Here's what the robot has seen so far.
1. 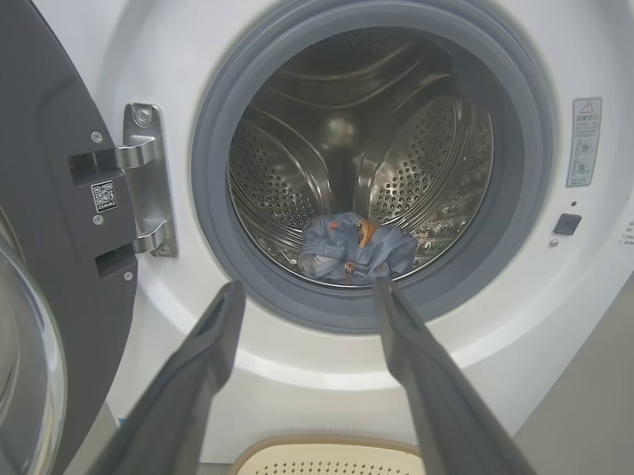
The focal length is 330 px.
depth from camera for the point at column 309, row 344 About 0.376 m.
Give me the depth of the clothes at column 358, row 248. About 0.425 m.
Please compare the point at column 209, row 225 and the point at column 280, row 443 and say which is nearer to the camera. The point at column 209, row 225.
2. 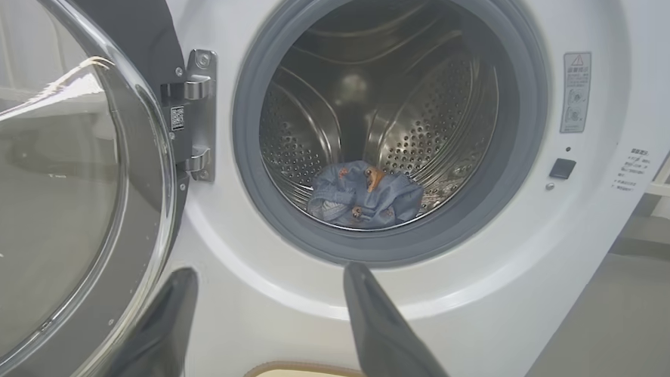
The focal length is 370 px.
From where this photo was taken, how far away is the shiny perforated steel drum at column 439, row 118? About 0.732 m.
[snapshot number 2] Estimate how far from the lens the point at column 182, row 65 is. About 0.304 m.
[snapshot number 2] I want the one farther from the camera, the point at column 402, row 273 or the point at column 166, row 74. The point at column 402, row 273.
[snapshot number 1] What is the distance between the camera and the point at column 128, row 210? About 0.239 m.
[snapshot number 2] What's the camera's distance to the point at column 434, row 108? About 0.723 m.
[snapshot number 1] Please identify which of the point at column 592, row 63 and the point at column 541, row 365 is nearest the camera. The point at column 592, row 63.
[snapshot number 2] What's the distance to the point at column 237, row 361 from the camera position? About 0.503 m.
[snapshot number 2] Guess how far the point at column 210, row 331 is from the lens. About 0.477 m.
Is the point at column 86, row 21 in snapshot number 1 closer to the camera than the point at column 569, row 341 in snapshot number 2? Yes.
